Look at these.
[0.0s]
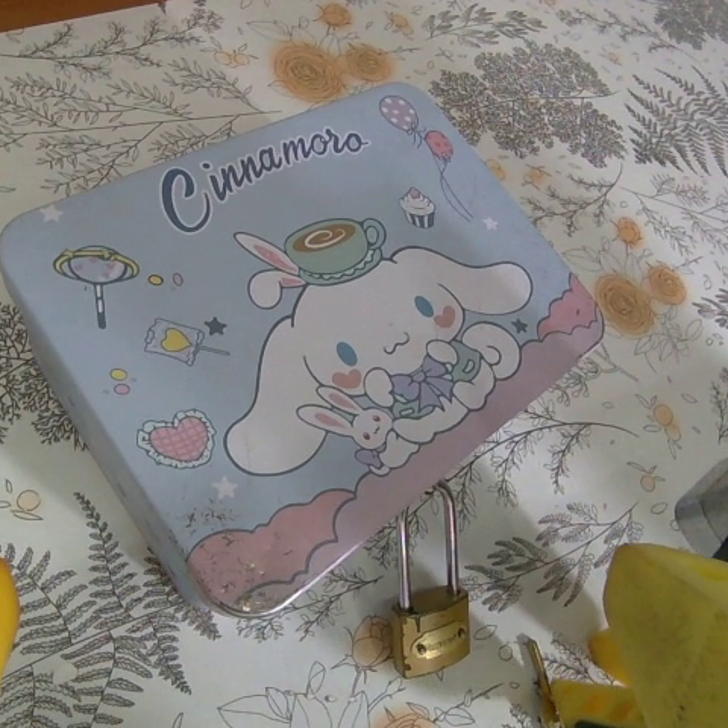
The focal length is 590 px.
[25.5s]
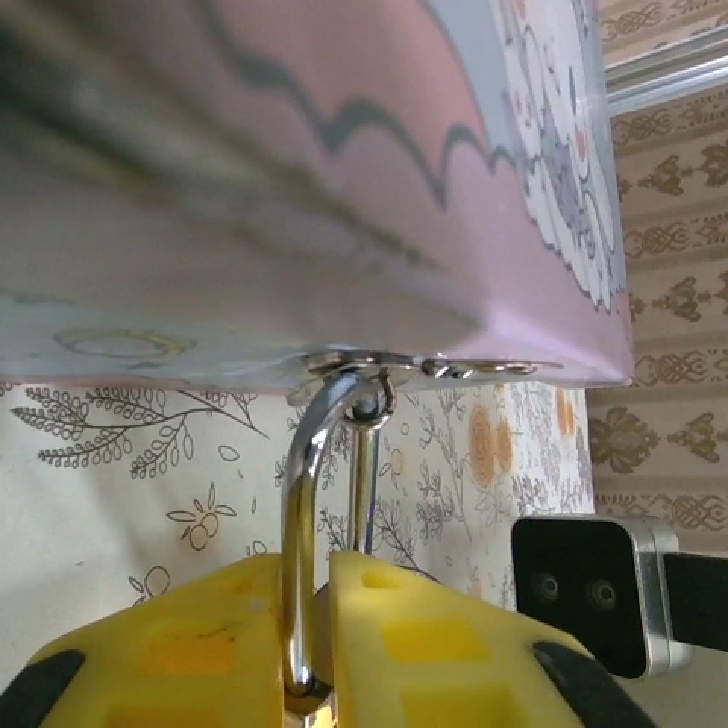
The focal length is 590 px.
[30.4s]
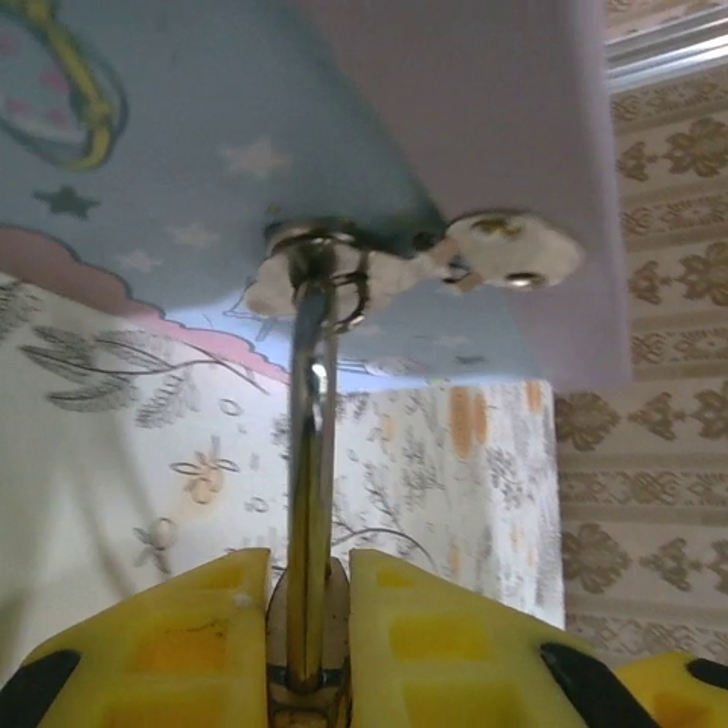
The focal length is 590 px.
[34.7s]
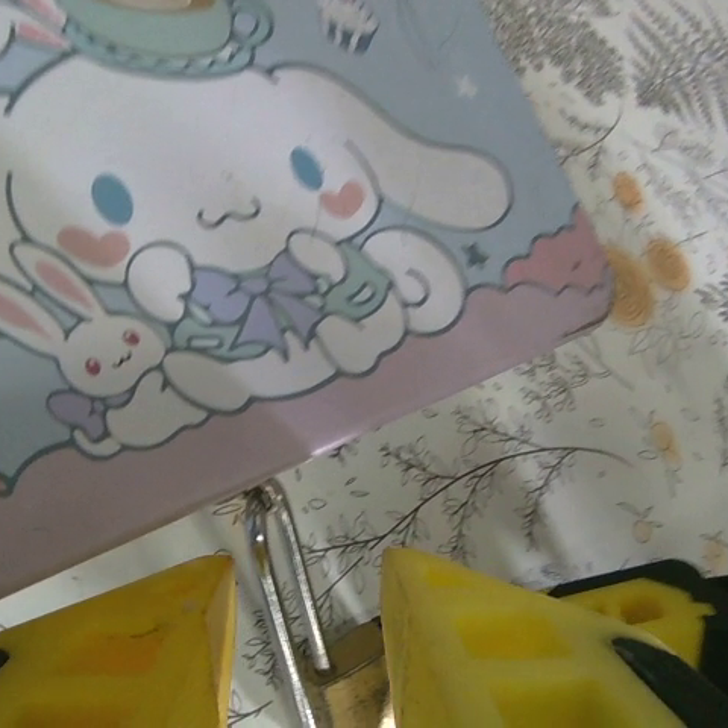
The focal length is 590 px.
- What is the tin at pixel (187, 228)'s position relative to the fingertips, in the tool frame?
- Left: 1.9 cm; up: 5.1 cm; forward: 2.0 cm
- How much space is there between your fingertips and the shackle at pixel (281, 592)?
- About 6.6 cm
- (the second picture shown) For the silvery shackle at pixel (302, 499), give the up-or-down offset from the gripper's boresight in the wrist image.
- Up: 1.9 cm
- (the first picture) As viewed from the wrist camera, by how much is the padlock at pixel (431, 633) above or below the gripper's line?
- Down: 10.7 cm
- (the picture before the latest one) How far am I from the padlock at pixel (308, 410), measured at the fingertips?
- About 4.2 cm
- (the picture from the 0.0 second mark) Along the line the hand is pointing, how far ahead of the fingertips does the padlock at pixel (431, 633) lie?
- About 7.8 cm
